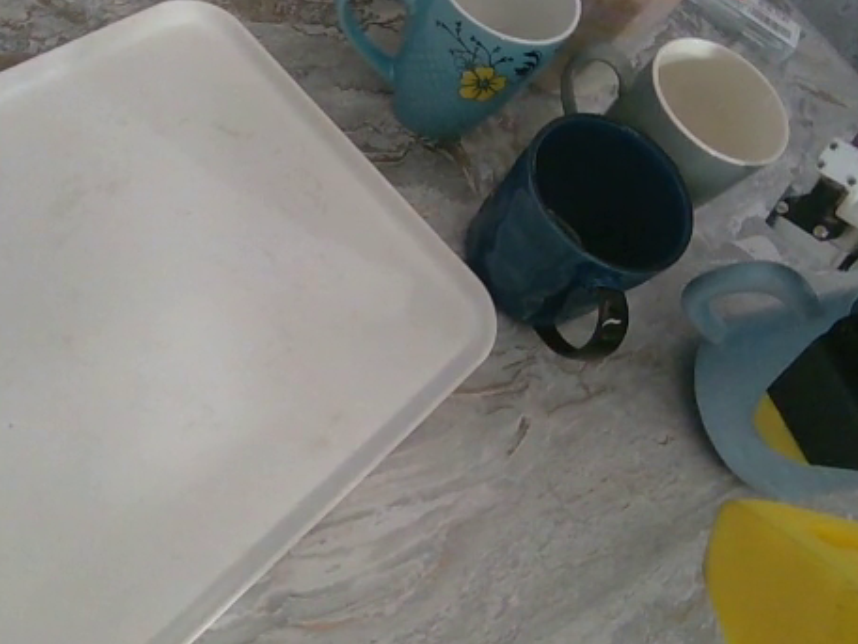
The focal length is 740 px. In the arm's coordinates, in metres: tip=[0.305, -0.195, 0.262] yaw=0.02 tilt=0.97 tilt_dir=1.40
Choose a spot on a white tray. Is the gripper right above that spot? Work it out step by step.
White tray: pixel (106, 300)
Going straight down, the gripper lands at: (185, 627)
Error right in the image: about -0.050 m
Error up in the image: about 0.139 m
Image right, in the arm's axes = (cos(yaw), sin(yaw)) = (cos(0.02), sin(0.02)) = (1.000, 0.020)
Image up, in the arm's axes = (-sin(yaw), cos(yaw)) = (-0.020, 1.000)
Move = error right * image right + error up * image up = -0.050 * (1.000, 0.020) + 0.139 * (-0.020, 1.000) = (-0.053, 0.138) m
Target = tip + move = (0.305, -0.195) + (-0.053, 0.138) = (0.252, -0.057) m
Length of the move = sqrt((-0.053)^2 + 0.138^2) = 0.148 m
Lined up (within 0.02 m)? 0.148 >= 0.02, so no
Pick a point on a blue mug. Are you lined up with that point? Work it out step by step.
Blue mug: pixel (587, 217)
Going straight down, the gripper lands at: (185, 627)
Error right in the image: about 0.203 m
Error up in the image: about 0.208 m
Image right, in the arm's axes = (cos(yaw), sin(yaw)) = (cos(0.02), sin(0.02)) = (1.000, 0.020)
Image up, in the arm's axes = (-sin(yaw), cos(yaw)) = (-0.020, 1.000)
Move = error right * image right + error up * image up = 0.203 * (1.000, 0.020) + 0.208 * (-0.020, 1.000) = (0.199, 0.212) m
Target = tip + move = (0.305, -0.195) + (0.199, 0.212) = (0.504, 0.017) m
Length of the move = sqrt(0.199^2 + 0.212^2) = 0.291 m
Lined up (within 0.02 m)? 0.291 >= 0.02, so no
